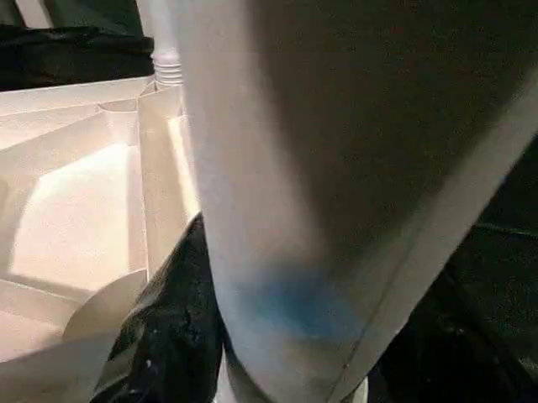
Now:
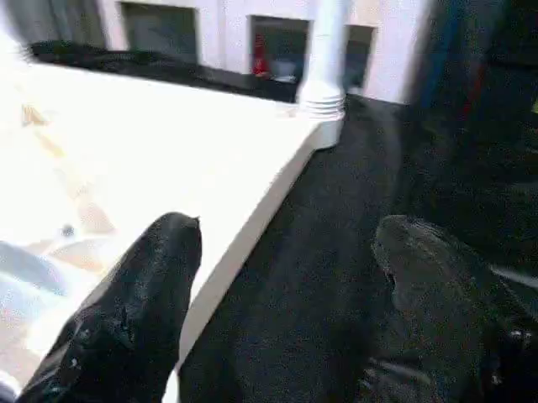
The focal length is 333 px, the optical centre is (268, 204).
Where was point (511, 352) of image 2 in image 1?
on the gripper
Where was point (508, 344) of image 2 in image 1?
on the gripper
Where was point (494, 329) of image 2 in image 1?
on the gripper
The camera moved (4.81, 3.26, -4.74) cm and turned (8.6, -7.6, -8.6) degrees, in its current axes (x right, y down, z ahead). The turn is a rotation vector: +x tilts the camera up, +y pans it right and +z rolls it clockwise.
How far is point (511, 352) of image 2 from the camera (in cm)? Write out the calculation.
Same point in image 1: it moves with the camera, so can't triangulate
Depth ≈ 5.5 cm
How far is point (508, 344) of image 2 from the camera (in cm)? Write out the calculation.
Same point in image 1: it moves with the camera, so can't triangulate
Depth ≈ 5.5 cm
